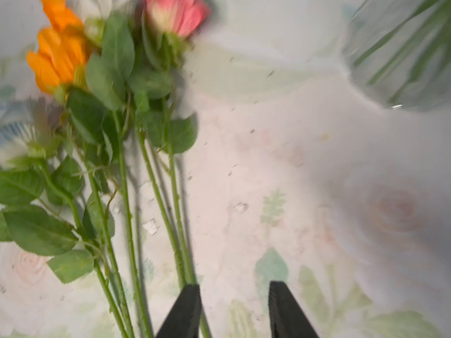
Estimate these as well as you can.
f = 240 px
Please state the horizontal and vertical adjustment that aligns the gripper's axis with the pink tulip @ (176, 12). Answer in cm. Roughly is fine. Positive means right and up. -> -5, 10
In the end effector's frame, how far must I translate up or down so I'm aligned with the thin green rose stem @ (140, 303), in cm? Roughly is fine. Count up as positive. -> -13
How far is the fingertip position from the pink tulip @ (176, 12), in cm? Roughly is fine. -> 23
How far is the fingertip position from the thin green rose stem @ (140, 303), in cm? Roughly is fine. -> 18
